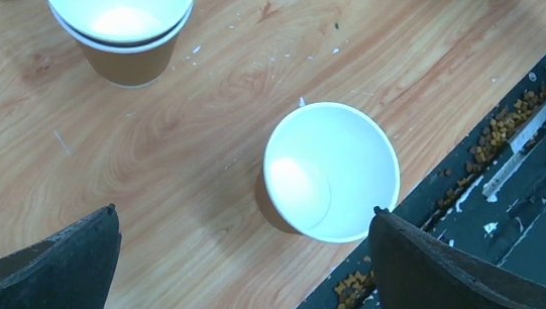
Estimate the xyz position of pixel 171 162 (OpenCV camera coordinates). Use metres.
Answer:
(-0.080, 0.006, 0.339)

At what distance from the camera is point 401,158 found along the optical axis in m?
0.391

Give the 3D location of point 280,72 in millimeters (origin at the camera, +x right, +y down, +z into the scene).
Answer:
(5, -71, 383)

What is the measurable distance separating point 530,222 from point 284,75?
26.1 centimetres

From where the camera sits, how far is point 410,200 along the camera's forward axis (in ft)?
1.324

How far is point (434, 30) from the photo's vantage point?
17.22 inches

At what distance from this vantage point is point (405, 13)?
1.422 feet

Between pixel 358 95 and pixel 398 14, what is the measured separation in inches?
3.89

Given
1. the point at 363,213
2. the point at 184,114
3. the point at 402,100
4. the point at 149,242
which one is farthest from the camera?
the point at 402,100

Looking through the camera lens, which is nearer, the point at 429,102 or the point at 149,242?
the point at 149,242

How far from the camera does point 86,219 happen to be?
0.399ft

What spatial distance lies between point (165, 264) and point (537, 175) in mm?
354

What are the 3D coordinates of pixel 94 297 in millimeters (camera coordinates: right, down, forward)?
(-50, 40, 118)

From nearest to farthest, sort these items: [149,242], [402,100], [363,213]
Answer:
[363,213] → [149,242] → [402,100]

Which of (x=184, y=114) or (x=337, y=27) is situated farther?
(x=337, y=27)

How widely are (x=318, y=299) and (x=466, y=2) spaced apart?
0.331 meters

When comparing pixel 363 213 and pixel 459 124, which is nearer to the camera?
pixel 363 213

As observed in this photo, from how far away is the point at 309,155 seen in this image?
0.352 metres

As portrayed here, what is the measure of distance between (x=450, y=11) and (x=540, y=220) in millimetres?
218

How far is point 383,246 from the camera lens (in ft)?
0.444

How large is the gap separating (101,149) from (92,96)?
0.044m

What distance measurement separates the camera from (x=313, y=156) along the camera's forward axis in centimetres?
35.0

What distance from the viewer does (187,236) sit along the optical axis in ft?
1.076
